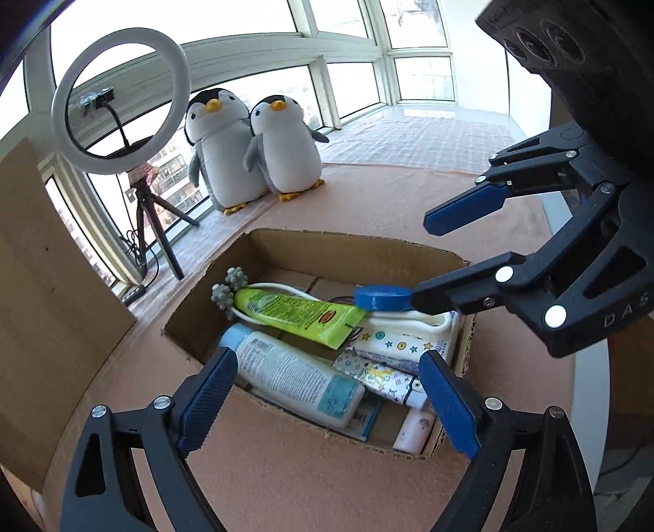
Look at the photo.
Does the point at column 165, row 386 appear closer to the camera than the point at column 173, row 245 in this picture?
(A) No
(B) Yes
(B) Yes
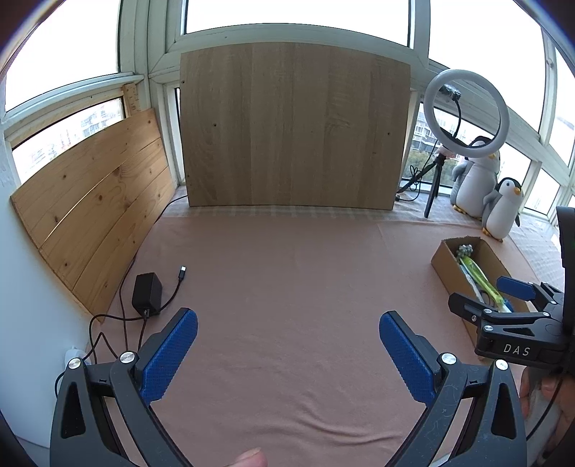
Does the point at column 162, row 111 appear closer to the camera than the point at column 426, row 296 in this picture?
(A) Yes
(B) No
(B) No
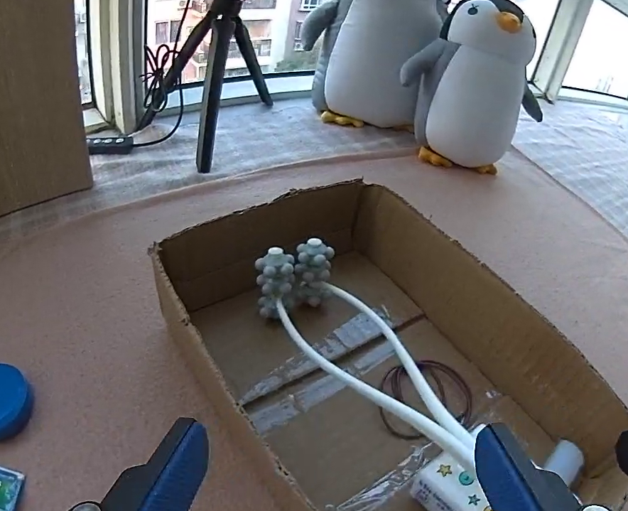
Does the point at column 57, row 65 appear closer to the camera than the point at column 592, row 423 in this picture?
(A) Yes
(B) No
(B) No
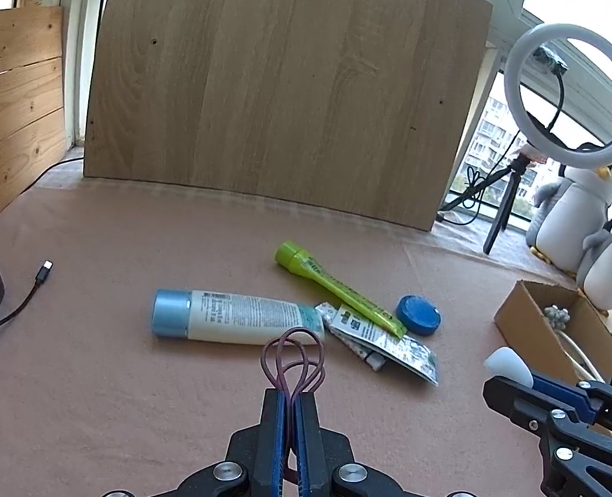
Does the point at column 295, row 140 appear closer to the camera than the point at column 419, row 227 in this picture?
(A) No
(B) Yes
(B) Yes
